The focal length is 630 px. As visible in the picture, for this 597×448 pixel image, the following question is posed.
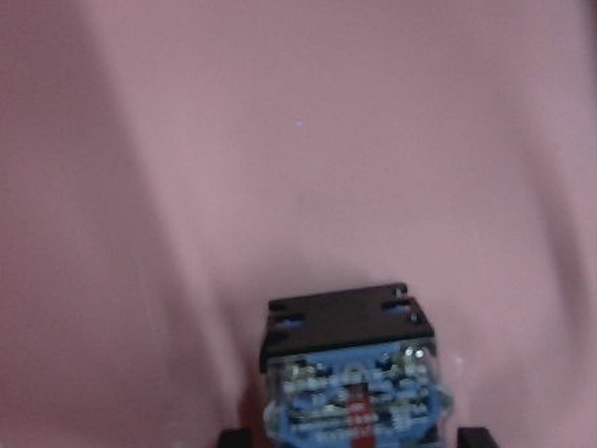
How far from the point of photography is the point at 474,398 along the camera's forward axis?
157mm

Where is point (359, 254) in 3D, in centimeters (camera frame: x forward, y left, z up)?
(14.5, -1.4, -0.7)

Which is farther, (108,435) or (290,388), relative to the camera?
(108,435)

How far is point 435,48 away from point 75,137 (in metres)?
0.077

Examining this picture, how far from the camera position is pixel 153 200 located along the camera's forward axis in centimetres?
13.8

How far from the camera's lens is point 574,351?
0.155 meters

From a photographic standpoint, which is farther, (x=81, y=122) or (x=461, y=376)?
(x=461, y=376)

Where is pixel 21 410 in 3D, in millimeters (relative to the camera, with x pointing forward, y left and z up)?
(150, 66, -44)

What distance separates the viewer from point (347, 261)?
0.145 m

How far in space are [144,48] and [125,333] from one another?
6.4 centimetres

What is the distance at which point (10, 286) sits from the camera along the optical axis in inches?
5.57

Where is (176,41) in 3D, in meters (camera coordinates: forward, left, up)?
(0.130, 0.025, 0.037)

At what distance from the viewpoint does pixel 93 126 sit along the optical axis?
133 millimetres

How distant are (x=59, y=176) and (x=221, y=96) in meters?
0.039

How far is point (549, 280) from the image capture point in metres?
0.149

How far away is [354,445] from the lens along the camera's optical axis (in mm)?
123

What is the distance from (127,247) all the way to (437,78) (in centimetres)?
7.7

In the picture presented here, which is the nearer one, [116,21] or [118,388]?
[116,21]

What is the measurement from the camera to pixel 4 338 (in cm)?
14.5

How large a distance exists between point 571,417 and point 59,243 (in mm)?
132

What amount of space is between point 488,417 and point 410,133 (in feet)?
0.248
